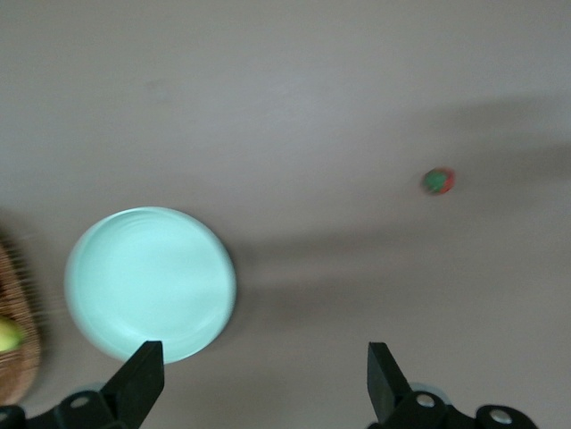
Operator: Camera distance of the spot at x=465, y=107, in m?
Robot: 0.416 metres, roughly.
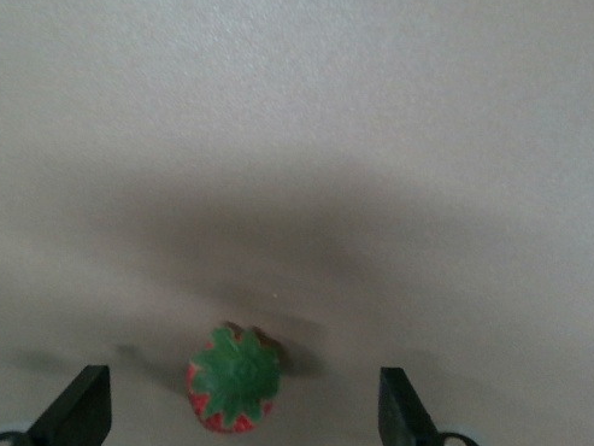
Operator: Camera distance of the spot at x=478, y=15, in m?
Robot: 0.148 metres, roughly.
